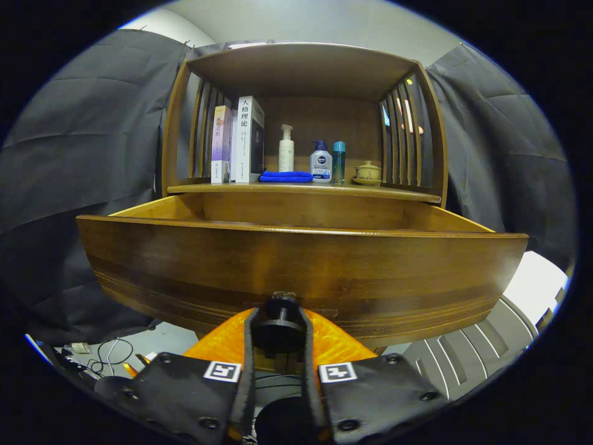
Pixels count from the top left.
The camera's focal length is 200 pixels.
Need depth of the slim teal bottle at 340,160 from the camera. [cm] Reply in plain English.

Measured from the camera, the slim teal bottle at 340,160 is 56.1 centimeters away.

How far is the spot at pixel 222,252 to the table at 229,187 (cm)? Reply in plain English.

The segment joining the spot at pixel 222,252 and the table at 229,187 has a length of 23.1 centimeters.

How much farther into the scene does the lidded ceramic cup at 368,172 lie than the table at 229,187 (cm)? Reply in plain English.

Along the optical axis, the lidded ceramic cup at 368,172 is offset behind the table at 229,187 by 21.1 centimeters.

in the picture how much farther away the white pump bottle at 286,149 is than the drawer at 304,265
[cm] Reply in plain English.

The camera's distance to the white pump bottle at 286,149 is greater than its distance to the drawer at 304,265 by 40.9 centimeters.

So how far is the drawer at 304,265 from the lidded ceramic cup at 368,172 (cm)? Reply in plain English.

Measured in 3D, the distance from the drawer at 304,265 to the lidded ceramic cup at 368,172 is 50.4 centimeters.

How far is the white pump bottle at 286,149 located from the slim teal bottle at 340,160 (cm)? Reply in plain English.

The segment joining the white pump bottle at 286,149 and the slim teal bottle at 340,160 has a length of 15.9 centimeters.

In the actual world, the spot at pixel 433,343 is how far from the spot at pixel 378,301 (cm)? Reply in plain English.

As the crow flies, the spot at pixel 433,343 to the spot at pixel 378,301 is 57.6 centimeters.

